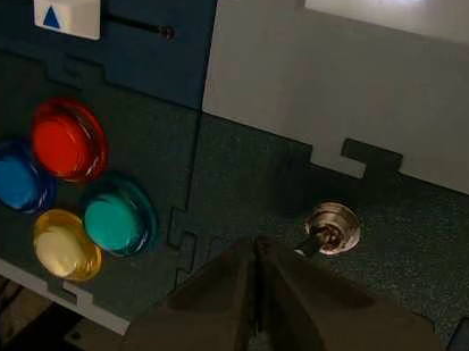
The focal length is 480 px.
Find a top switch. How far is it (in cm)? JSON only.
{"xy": [65, 6], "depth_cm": 14.3}
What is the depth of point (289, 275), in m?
0.106
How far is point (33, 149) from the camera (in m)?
0.189
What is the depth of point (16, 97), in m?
0.185
